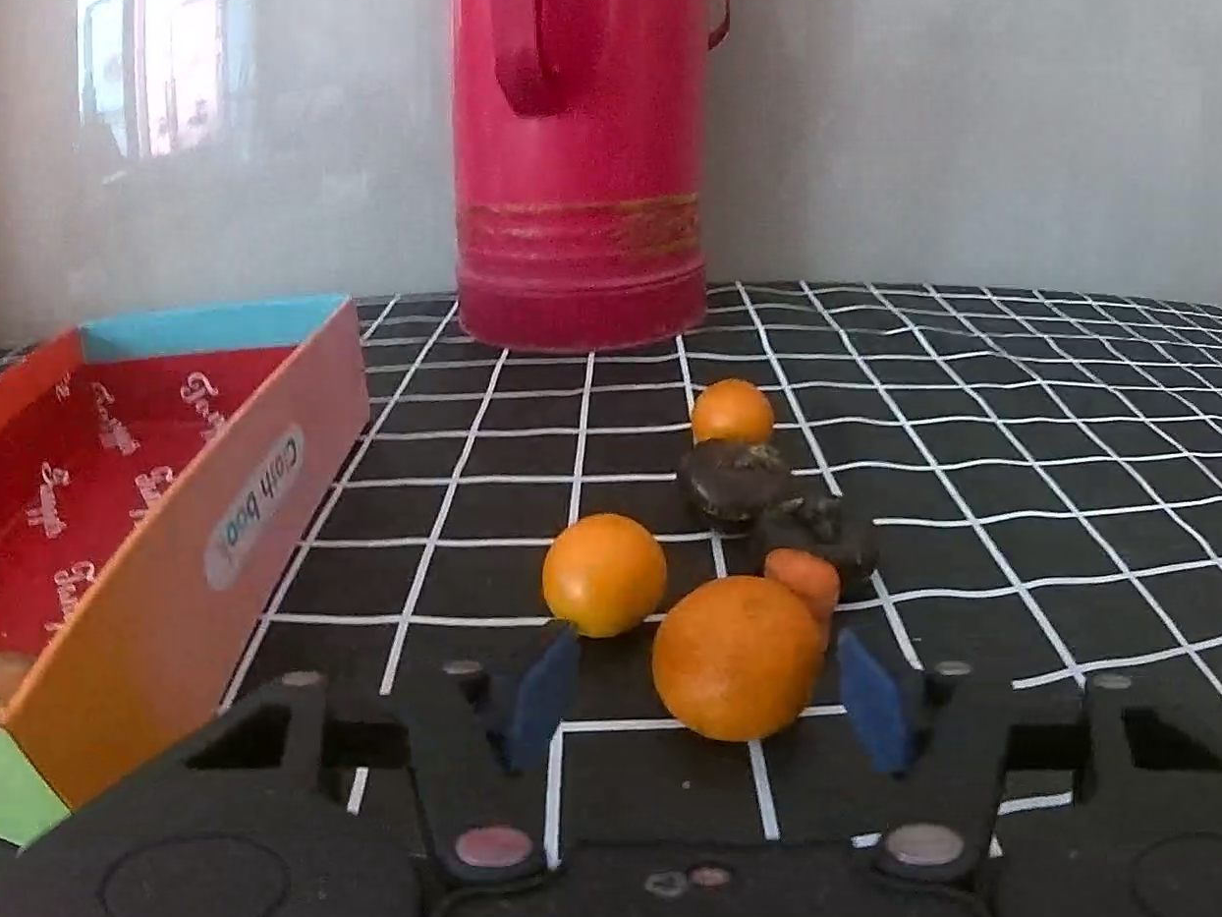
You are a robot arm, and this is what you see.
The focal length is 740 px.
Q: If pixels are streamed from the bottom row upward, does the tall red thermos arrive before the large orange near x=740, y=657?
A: no
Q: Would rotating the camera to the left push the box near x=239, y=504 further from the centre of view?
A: no
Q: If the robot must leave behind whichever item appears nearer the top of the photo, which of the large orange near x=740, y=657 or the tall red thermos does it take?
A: the large orange
